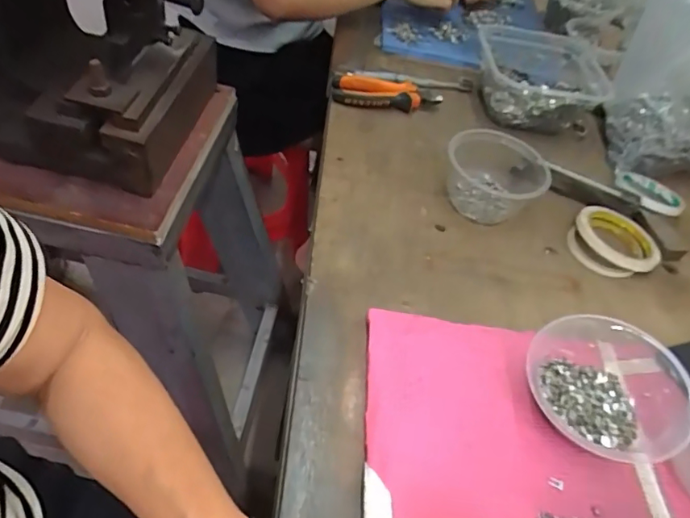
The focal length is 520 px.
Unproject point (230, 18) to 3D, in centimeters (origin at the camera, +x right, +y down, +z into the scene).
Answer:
(-20.0, -41.7, 90.1)

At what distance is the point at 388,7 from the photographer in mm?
891

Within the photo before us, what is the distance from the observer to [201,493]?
0.321 m

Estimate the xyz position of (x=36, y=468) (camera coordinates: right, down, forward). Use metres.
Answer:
(-0.289, 0.196, 0.485)

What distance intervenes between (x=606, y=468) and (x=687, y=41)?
551 millimetres

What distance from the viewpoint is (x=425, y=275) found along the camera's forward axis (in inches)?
20.49

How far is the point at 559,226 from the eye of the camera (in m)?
0.601

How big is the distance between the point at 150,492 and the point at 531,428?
0.292m

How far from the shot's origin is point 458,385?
43.3 centimetres

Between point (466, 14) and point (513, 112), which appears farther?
point (466, 14)

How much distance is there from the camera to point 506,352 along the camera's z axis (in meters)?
0.458

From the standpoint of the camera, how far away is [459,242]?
0.563 meters

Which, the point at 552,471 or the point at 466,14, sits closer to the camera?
the point at 552,471

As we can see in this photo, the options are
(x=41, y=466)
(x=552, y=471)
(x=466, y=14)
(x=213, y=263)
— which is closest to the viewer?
(x=552, y=471)

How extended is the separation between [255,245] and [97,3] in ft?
1.532

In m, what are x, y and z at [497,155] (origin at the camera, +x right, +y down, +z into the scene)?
(0.179, -0.121, 0.607)

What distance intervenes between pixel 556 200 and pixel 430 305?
24.7 cm

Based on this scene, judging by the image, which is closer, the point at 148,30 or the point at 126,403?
the point at 126,403

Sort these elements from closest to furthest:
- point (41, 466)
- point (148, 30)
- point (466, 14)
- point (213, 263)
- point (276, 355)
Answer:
point (41, 466), point (148, 30), point (466, 14), point (213, 263), point (276, 355)

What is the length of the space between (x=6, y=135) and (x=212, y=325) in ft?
2.422

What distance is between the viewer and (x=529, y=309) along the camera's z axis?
528mm

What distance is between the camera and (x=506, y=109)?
27.76 inches

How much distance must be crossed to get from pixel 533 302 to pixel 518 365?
0.348 feet
